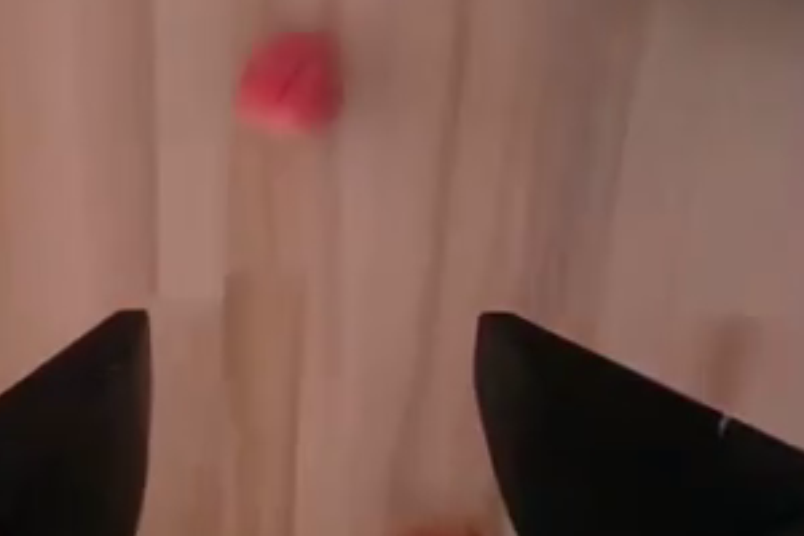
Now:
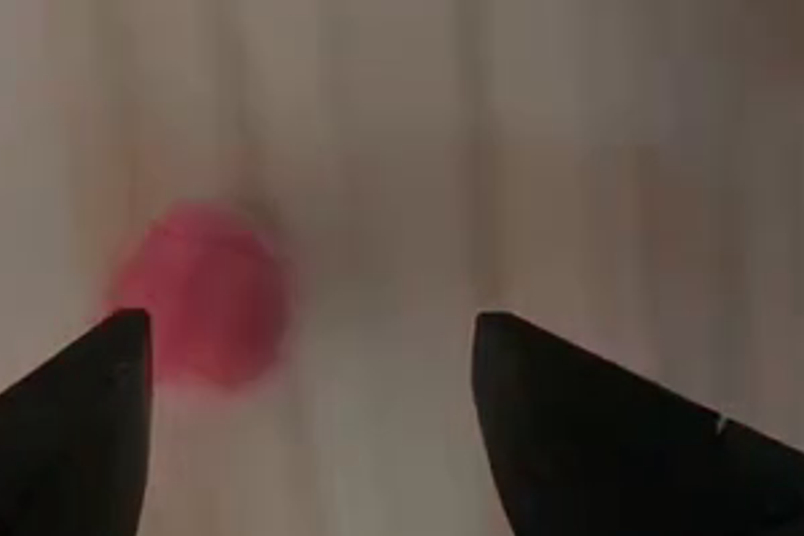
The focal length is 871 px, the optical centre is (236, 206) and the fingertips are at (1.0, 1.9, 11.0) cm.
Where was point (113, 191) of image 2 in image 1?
[254, 21]
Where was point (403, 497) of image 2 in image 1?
[384, 218]
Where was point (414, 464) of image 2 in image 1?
[394, 199]
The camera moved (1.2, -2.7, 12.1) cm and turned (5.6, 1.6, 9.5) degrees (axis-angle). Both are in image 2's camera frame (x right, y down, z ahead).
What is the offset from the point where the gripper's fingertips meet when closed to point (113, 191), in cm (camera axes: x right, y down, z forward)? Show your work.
In image 1: (254, 21)
Lens distortion: small
With the camera's turn undone = (254, 21) rotated by (-5.6, -1.6, -9.5) degrees = (206, 110)
Parallax in x = 206 − 113 = 93 px
Pixels from centre = 206 − 236 = -30 px
Depth = (focal length × move right − pixels from centre × move ahead) / parallax = (871 × 1.2 − (-30) × 12.1) / 93 = (1045.2 − (-363)) / 93 = 1408.2 / 93 = 15.1 cm
Right of the camera = (x − centre x) × depth / focal length = (113 − 236) × 15.1 / 871 = -2.1 cm
Down from the camera = (y − centre y) × depth / focal length = (191 − 206) × 15.1 / 871 = -0.3 cm
From the fingertips = (right, down, depth) − fingertips = (-2.1, -0.3, 15.1) − (1.0, 1.9, 11.0) = (-3.1, -2.2, 4.1) cm
Between the fingers? no
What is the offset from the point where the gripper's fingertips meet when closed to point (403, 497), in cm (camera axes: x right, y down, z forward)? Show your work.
In image 1: (384, 218)
Lens distortion: small
With the camera's turn undone = (384, 218) rotated by (-5.6, -1.6, -9.5) degrees = (367, 280)
Parallax in y = 280 − 497 = -217 px
Pixels from centre = 280 − 206 = 74 px
Depth = (focal length × move down − pixels from centre × move ahead) / parallax = (871 × (-2.7) − 74 × 12.1) / (-217) = (-2351.7 − 895.4) / (-217) = -3247.1 / (-217) = 15.0 cm
Right of the camera = (x − centre x) × depth / focal length = (403 − 236) × 15.0 / 871 = 2.9 cm
Down from the camera = (y − centre y) × depth / focal length = (497 − 206) × 15.0 / 871 = 5.0 cm
From the fingertips = (right, down, depth) − fingertips = (2.9, 5.0, 15.0) − (1.0, 1.9, 11.0) = (1.9, 3.1, 4.0) cm
Between the fingers? no
